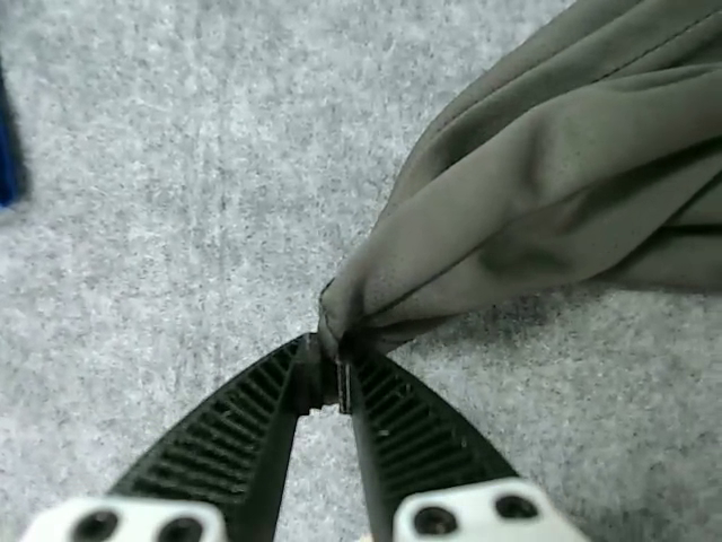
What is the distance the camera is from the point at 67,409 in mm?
171

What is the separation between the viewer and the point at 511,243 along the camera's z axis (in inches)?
4.90

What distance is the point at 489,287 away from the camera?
12.7 centimetres

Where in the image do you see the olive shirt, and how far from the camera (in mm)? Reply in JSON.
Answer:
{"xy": [540, 192], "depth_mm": 117}

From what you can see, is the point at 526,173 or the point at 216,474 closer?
the point at 216,474

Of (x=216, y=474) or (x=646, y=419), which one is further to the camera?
(x=646, y=419)

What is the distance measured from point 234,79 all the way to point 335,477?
0.395 ft

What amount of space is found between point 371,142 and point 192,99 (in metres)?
0.054

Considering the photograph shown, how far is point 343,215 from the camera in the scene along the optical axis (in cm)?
14.6

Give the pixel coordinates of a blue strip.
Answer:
[5,169]

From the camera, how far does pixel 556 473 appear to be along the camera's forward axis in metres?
0.144

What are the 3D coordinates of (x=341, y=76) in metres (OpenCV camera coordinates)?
(-0.002, -0.052, 0.141)

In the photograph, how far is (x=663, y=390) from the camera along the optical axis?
13.6 cm

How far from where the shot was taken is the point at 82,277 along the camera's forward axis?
16.3 cm

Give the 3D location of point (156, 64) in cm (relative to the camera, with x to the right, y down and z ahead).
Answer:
(-5.6, -5.8, 14.9)

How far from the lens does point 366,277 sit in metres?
0.125

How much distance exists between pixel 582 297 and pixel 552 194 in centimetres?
3.6

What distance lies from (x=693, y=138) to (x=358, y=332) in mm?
89
